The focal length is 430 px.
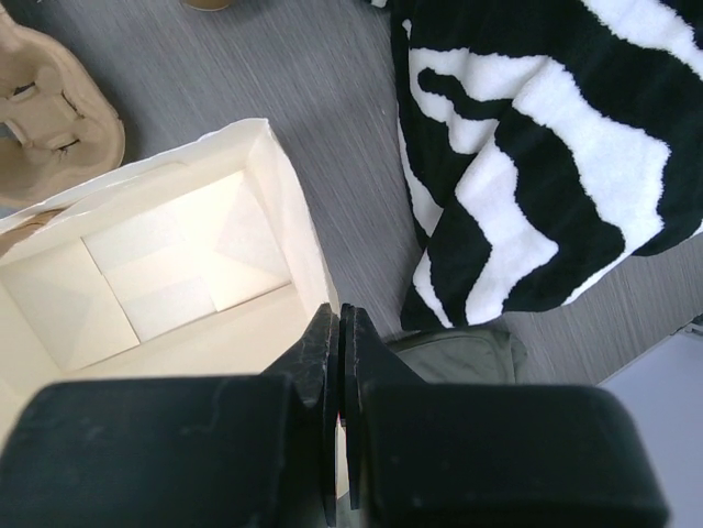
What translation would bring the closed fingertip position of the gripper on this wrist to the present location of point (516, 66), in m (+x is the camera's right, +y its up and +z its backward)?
(0.101, 0.136, -0.106)

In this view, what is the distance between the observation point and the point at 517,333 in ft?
1.58

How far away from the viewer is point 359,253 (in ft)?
1.34

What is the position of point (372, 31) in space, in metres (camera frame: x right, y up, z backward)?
(0.017, 0.199, -0.366)

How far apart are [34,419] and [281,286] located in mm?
352

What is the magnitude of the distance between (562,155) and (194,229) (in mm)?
279

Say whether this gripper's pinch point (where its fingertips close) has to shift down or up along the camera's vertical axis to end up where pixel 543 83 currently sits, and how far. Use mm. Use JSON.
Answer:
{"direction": "up", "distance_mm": 125}

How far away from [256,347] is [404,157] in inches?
8.30

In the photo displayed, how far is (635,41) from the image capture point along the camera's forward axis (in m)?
0.24

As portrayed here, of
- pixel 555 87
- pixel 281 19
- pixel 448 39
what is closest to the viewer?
pixel 555 87

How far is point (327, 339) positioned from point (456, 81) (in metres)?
0.24

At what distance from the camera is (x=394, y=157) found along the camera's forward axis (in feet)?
1.30

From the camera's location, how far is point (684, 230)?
0.33 metres

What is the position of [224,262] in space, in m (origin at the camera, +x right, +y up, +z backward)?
(-0.109, 0.001, -0.364)

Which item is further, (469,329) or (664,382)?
(664,382)

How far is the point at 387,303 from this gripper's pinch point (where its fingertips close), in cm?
28.3

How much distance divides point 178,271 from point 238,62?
177mm

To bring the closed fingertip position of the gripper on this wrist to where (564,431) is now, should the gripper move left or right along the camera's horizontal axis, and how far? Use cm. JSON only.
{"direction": "right", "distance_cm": 1.9}

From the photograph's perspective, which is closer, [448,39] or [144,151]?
[448,39]

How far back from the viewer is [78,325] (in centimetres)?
34.3

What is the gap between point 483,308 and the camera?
367mm

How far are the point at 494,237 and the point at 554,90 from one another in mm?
112

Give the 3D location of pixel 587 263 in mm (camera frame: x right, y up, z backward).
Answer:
(180, 0, -329)

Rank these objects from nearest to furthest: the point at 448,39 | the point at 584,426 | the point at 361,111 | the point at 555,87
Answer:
the point at 584,426, the point at 555,87, the point at 448,39, the point at 361,111

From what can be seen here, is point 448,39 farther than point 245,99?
No

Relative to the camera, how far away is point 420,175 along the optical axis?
1.205 ft

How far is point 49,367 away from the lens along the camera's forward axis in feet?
1.10
